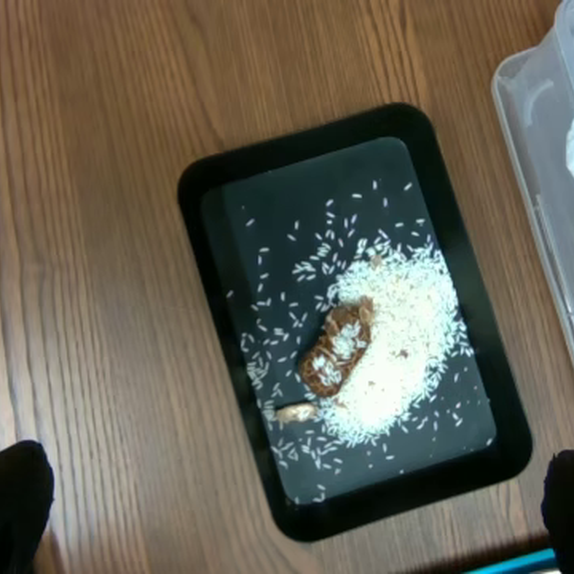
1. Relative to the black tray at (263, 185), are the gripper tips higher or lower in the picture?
The gripper tips are lower in the picture.
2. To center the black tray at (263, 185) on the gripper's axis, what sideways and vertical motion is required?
Move the gripper 2.8 cm left and 3.1 cm down.
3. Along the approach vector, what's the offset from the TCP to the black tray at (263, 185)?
The black tray at (263, 185): 32.0 cm.
